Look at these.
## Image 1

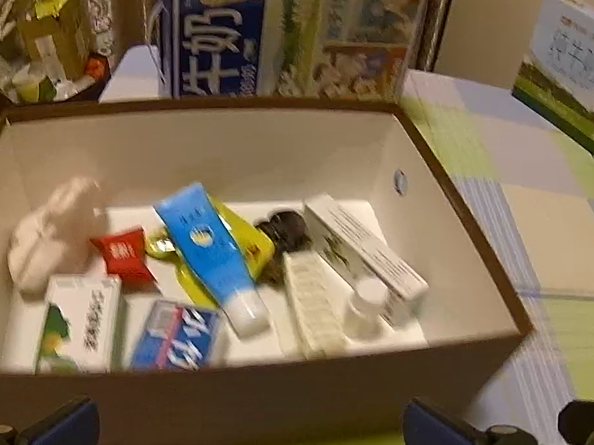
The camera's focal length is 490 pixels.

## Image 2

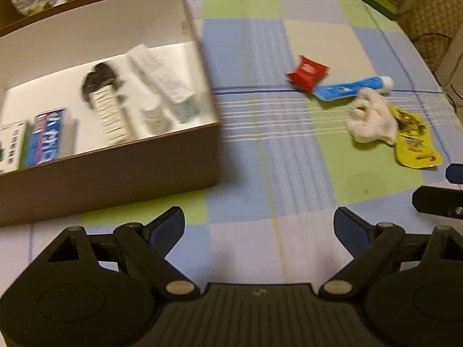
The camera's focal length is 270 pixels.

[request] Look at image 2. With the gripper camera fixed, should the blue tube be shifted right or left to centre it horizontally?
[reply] Left
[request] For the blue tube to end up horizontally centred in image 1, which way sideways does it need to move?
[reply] Right
